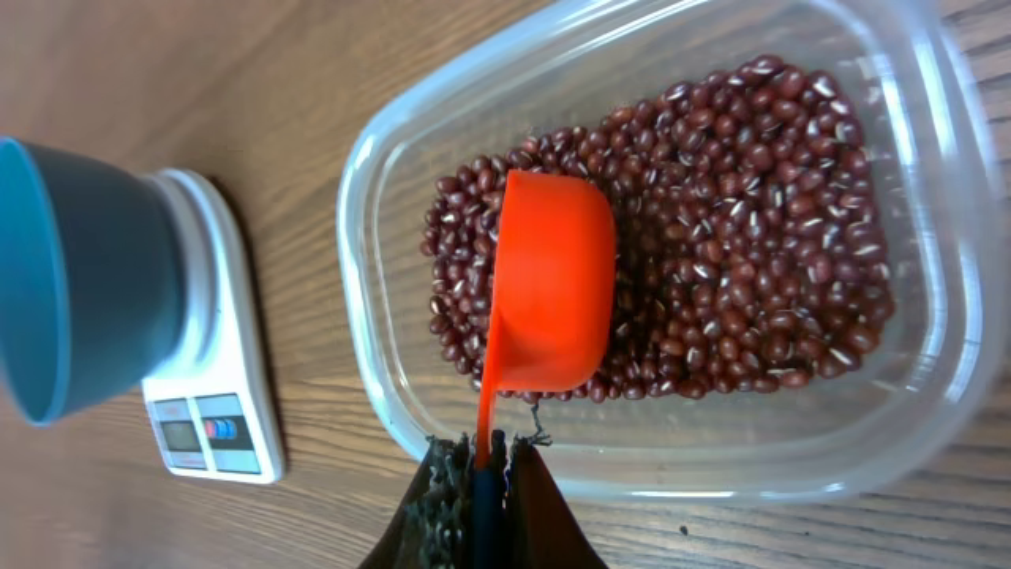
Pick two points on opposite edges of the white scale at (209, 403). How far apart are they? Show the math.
Actual size ≈ 21.6 cm
Edge pixels: (165, 169), (223, 480)
Size in pixels = sqrt((223 - 165)^2 + (480 - 169)^2) = 316 px
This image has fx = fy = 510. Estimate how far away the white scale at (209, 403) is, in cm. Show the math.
Depth = focal length * actual size / size in pixels = 510 * 21.6 / 316 = 34.9 cm
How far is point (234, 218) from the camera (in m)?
0.335
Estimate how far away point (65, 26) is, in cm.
51.4
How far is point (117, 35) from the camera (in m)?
0.444
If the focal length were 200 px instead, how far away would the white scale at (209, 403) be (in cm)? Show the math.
Depth = focal length * actual size / size in pixels = 200 * 21.6 / 316 = 13.7 cm
